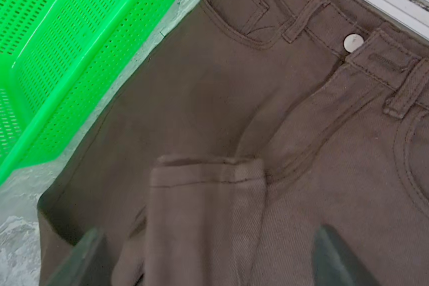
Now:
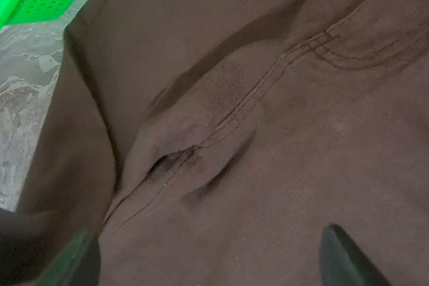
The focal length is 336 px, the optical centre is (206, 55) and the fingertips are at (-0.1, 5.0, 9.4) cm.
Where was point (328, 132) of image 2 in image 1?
[252, 234]
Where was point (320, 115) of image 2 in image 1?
[245, 221]
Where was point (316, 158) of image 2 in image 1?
[248, 257]
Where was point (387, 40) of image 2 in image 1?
[290, 159]
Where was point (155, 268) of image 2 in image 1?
out of view
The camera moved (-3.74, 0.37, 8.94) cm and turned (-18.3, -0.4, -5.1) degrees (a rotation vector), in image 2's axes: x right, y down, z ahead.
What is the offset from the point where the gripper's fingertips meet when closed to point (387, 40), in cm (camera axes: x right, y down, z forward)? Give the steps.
Match in image 1: (290, 159)
Lens distortion: small
Without the rotation = (290, 159) rotated by (18.3, 0.4, 5.1) degrees = (284, 55)
Parallax in x = 284 − 387 = -103 px
Pixels from centre = 284 − 206 = 78 px
Depth = (focal length × move right − pixels from centre × move ahead) ÷ parallax = (336 × (-3.74) − 78 × 8.94) ÷ (-103) = (-1256.64 − 697.32) ÷ (-103) = -1953.96 ÷ (-103) = 19.0 cm
Right of the camera = (x − centre x) × depth ÷ focal length = (387 − 206) × 19.0 ÷ 336 = 10.2 cm
Down from the camera = (y − centre y) × depth ÷ focal length = (40 − 55) × 19.0 ÷ 336 = -0.8 cm
Offset = (right, down, depth) − fingertips = (10.2, -0.8, 19.0) − (-0.1, 5.0, 9.4) = (10.3, -5.8, 9.6) cm
Would closing now pinch that exact spot? no
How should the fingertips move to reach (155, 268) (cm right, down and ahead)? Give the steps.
Match in image 1: out of view, so can't triangulate
Depth ≈ 28.2 cm
Right of the camera ≈ -4.3 cm
Down from the camera ≈ 16.8 cm
Offset = (right, down, depth) − fingertips = (-4.3, 16.8, 28.2) − (-0.1, 5.0, 9.4) = (-4.2, 11.8, 18.8) cm
Would closing now pinch that exact spot? no
